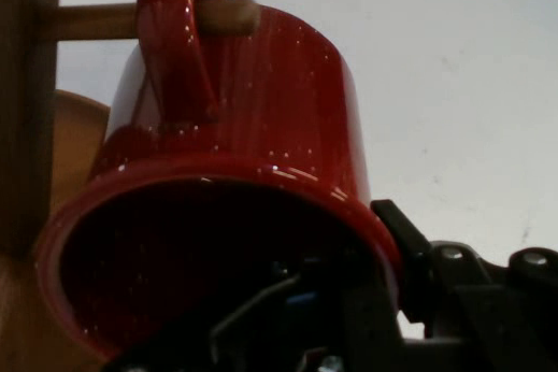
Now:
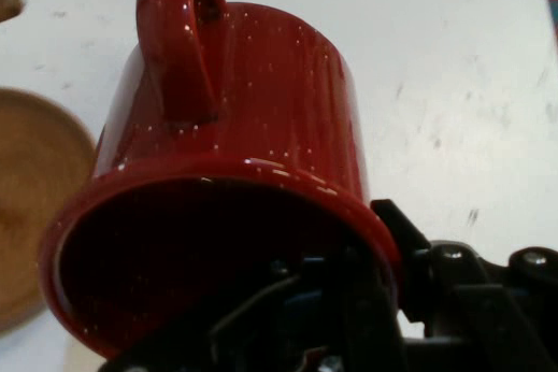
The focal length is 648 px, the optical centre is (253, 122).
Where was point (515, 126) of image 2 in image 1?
out of view
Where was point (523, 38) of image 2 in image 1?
out of view
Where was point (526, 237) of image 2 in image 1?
out of view
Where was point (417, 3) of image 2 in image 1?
[551, 140]
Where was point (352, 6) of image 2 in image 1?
[481, 122]
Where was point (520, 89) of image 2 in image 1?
out of view
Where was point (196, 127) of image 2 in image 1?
moved
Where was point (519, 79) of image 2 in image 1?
out of view
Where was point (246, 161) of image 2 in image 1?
moved
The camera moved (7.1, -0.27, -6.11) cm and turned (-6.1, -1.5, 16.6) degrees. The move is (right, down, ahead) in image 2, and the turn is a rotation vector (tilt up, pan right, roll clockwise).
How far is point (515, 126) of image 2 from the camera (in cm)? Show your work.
Same point in image 1: out of view, so can't triangulate
Depth ≈ 40.7 cm
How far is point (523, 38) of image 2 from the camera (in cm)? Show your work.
Same point in image 1: out of view, so can't triangulate
Depth ≈ 45.2 cm
